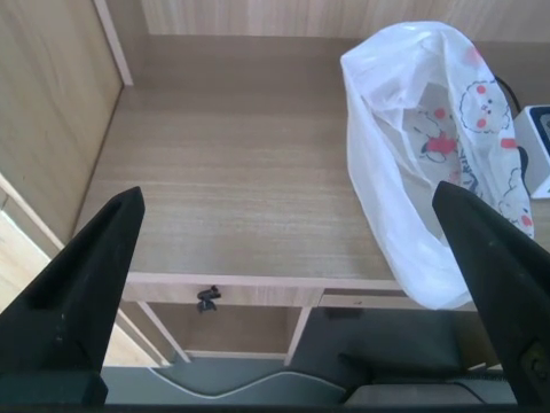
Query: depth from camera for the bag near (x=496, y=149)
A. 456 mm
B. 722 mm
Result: A. 456 mm
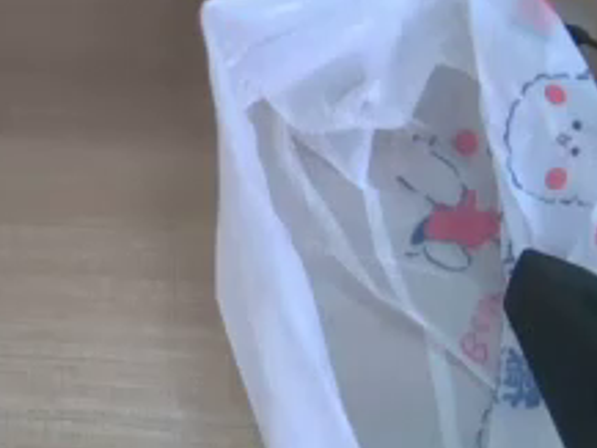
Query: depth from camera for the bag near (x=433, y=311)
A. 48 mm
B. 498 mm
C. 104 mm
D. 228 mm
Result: B. 498 mm
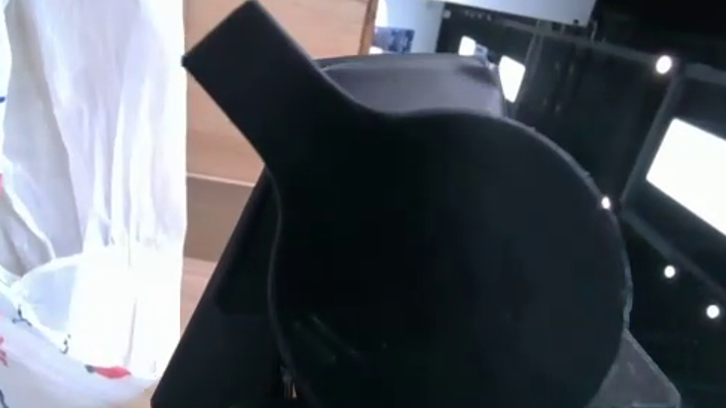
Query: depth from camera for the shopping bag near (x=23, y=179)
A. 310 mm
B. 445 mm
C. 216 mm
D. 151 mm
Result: A. 310 mm
